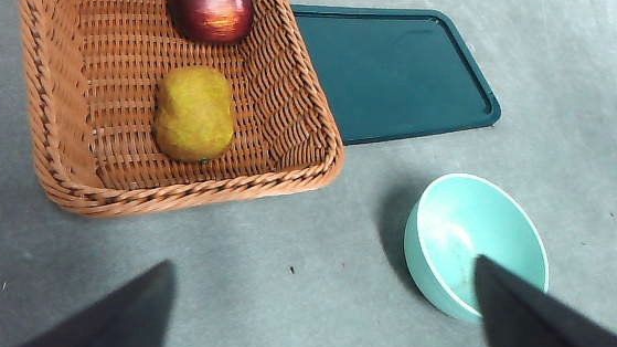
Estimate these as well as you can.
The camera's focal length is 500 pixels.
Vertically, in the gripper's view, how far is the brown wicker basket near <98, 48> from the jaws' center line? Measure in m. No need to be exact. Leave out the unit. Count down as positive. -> -0.01
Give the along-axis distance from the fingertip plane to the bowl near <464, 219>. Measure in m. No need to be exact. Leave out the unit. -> 0.30
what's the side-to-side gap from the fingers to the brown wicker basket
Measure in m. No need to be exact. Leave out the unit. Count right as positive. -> -0.17
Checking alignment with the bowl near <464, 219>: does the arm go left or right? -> right
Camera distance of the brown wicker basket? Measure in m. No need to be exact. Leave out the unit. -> 0.38
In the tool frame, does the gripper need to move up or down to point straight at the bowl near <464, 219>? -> down
